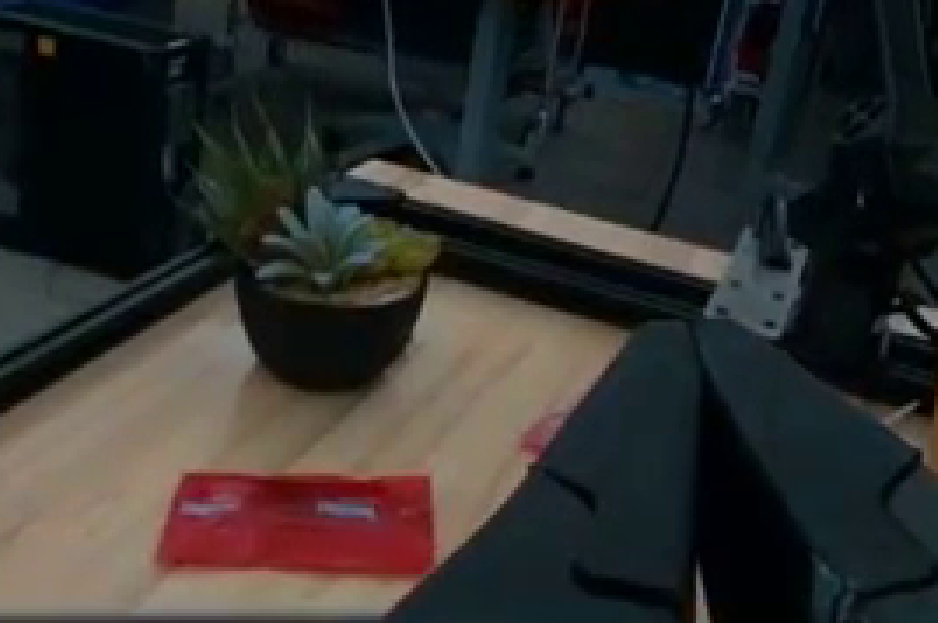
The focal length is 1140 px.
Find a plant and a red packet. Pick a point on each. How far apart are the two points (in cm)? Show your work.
Plant: at (257, 173), depth ≈ 58.1 cm
Red packet: at (334, 523), depth ≈ 48.3 cm
Difference across the image ≈ 16.1 cm
Depth difference = 58.1 − 48.3 = 9.8 cm
Straight-line distance = √(difference across the image² + depth difference²) = √(16.1² + 9.8²) = 18.8 cm
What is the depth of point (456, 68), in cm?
337.8
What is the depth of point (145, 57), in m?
2.38
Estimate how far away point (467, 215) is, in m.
0.82
